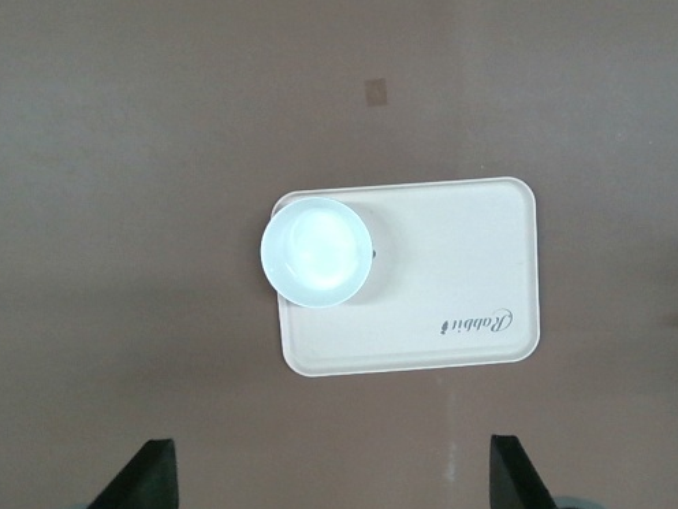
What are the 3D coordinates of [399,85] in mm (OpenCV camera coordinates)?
(70, -192, 598)

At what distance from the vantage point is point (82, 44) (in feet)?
1.991

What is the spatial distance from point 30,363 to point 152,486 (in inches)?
24.20

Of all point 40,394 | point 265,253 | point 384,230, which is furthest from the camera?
point 40,394

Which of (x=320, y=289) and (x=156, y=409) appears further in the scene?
(x=156, y=409)

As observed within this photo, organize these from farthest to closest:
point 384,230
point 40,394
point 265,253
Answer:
1. point 40,394
2. point 384,230
3. point 265,253

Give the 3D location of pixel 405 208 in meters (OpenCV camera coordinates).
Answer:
(0.078, -0.053, 0.614)

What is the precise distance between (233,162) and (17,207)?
0.846 ft

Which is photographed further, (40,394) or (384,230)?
(40,394)

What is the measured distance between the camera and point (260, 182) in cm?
61.8

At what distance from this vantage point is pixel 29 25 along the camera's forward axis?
60.7 cm

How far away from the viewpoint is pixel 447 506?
0.657 meters

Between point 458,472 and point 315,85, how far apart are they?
1.631ft

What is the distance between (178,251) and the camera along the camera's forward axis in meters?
0.632

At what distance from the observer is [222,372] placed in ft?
2.124

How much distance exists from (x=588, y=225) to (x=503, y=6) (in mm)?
270

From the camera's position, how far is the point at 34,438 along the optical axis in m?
0.667

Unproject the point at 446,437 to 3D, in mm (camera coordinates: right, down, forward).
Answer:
(132, 224, 647)

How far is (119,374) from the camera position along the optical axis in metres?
0.653

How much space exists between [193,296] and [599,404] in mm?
510

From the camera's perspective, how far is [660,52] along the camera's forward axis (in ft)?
1.904

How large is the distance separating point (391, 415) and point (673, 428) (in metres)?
0.352
